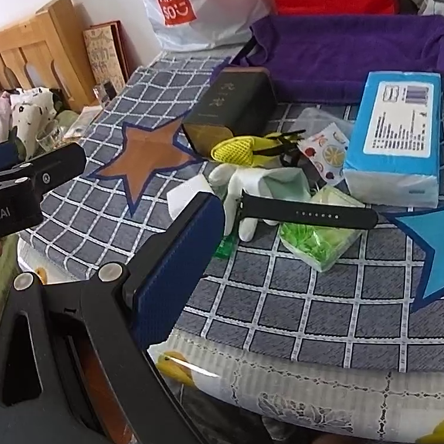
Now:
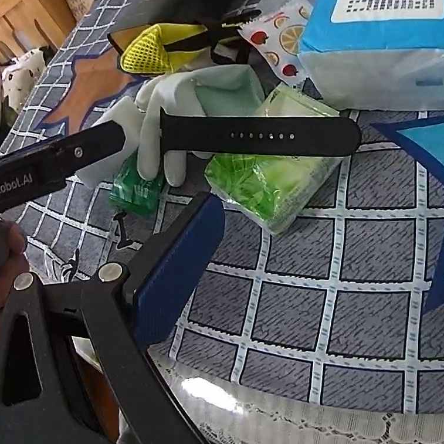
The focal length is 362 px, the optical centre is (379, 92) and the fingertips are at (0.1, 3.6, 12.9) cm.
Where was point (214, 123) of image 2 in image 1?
[285, 204]
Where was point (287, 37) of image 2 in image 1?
[327, 153]
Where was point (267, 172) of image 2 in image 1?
[320, 236]
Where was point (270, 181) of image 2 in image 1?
[323, 241]
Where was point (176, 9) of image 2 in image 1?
[241, 116]
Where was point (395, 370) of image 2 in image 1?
[394, 344]
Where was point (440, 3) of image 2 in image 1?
[426, 147]
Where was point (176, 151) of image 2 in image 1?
[250, 218]
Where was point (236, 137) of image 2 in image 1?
[300, 214]
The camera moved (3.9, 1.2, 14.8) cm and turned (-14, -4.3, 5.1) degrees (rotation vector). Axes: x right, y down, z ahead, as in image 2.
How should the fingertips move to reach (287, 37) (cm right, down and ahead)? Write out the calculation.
Match in image 1: (327, 153)
Lens distortion: small
Corrected for the turn = (327, 153) rotated by (14, 4.3, -5.1) degrees = (357, 67)
Parallax in x = 357 − 287 = 70 px
Pixels from centre = 357 − 379 = -22 px
Depth = (focal length × move right − pixels from centre × move ahead) ÷ parallax = (362 × 3.9 − (-22) × 14.8) ÷ 70 = (1411.8 − (-325.6)) ÷ 70 = 1737.4 ÷ 70 = 24.8 cm
Right of the camera ≈ -6.5 cm
Down from the camera ≈ -3.9 cm
From the fingertips = (right, down, depth) − fingertips = (-6.5, -3.9, 24.8) − (0.1, 3.6, 12.9) = (-6.6, -7.5, 11.9) cm
Between the fingers? no
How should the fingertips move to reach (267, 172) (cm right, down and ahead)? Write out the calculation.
Match in image 1: (320, 236)
Lens distortion: large, but it mostly cancels out here
Corrected for the turn = (320, 236) rotated by (14, 4.3, -5.1) degrees = (359, 143)
Parallax in x = 359 − 267 = 92 px
Pixels from centre = 359 − 379 = -20 px
Depth = (focal length × move right − pixels from centre × move ahead) ÷ parallax = (362 × 3.9 − (-20) × 14.8) ÷ 92 = (1411.8 − (-296)) ÷ 92 = 1707.8 ÷ 92 = 18.6 cm
Right of the camera ≈ -6.1 cm
Down from the camera ≈ 4.3 cm
From the fingertips = (right, down, depth) − fingertips = (-6.1, 4.3, 18.6) − (0.1, 3.6, 12.9) = (-6.2, 0.7, 5.7) cm
Between the fingers? no
